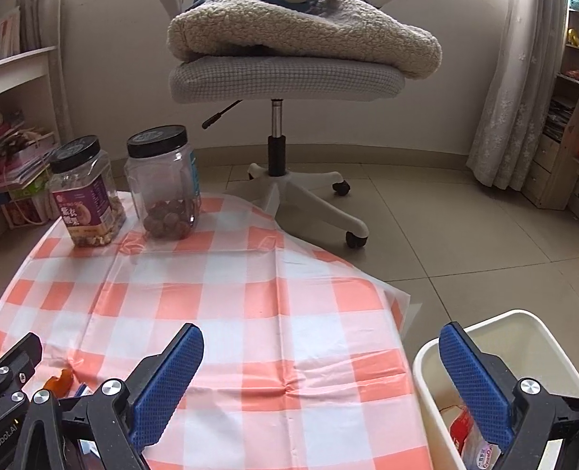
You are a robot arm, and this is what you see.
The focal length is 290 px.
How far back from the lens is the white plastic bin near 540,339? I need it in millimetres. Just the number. 269
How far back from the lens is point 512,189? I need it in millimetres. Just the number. 1204
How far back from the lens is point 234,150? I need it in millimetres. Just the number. 1274
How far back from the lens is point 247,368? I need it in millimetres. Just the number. 266
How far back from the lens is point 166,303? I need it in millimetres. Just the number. 333
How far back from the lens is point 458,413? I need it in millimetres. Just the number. 346
